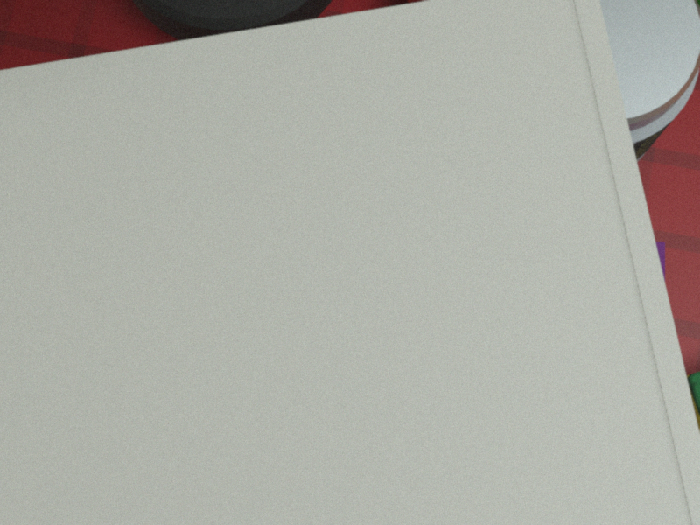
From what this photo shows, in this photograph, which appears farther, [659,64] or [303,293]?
[659,64]

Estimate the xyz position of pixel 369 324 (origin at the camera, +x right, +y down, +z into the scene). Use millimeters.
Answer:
(5, 16, 290)

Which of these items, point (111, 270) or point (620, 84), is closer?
point (111, 270)

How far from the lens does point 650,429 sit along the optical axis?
28.3cm

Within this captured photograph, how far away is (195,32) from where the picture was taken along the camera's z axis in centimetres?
54.9

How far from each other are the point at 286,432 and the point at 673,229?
1.063ft

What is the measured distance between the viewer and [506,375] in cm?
28.7

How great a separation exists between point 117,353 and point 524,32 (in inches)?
5.59

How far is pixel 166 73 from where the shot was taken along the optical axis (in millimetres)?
305

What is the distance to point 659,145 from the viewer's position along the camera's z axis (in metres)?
0.56

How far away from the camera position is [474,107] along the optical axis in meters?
0.30

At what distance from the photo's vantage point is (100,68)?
30.6cm

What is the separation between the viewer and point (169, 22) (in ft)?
1.80

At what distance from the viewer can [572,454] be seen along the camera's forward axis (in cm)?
28.2

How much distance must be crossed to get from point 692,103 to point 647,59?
0.13 metres

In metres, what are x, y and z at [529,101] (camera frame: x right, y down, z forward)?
(0.050, -0.044, 0.302)

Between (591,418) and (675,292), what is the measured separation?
0.28 meters

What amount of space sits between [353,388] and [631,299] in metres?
0.08

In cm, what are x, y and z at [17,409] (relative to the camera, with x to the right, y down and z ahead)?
(-8.7, 3.8, 28.7)

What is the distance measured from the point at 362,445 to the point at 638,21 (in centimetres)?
24.8
